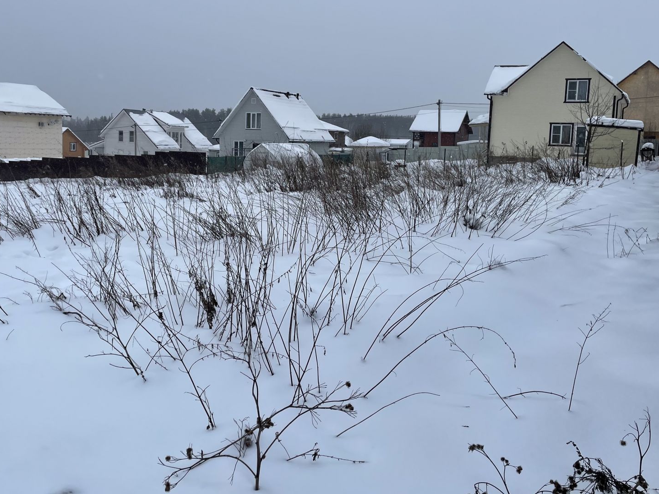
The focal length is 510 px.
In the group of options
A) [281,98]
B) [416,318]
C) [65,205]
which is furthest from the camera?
[281,98]

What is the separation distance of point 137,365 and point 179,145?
51.3 meters

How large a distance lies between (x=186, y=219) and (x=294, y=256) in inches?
67.4

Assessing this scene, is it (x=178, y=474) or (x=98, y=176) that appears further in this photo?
(x=98, y=176)

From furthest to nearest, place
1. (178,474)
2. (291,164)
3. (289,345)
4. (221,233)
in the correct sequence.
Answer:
(291,164)
(221,233)
(289,345)
(178,474)

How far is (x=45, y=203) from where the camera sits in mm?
6516

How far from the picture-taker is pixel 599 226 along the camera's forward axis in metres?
4.99

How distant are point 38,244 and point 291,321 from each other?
3.31 meters

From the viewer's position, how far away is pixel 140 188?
313 inches

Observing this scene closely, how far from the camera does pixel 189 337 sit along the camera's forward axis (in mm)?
2588

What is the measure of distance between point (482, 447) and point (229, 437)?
34.3 inches

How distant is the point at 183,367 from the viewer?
7.67 feet

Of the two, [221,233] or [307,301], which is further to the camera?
[221,233]

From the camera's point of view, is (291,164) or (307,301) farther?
(291,164)

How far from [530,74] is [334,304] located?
2521 centimetres

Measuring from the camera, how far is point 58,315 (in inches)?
113

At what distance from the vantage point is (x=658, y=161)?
2070 cm

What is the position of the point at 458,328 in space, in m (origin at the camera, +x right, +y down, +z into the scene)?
(0.67, 0.42, 2.70)

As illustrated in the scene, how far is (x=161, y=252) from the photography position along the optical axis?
148 inches

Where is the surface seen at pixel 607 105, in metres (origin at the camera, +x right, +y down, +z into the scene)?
(12.52, -6.37, 23.04)

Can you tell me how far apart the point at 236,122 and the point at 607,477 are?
116 ft

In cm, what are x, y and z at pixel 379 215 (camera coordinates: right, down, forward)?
(45, -29, 461)

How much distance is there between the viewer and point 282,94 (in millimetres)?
36599
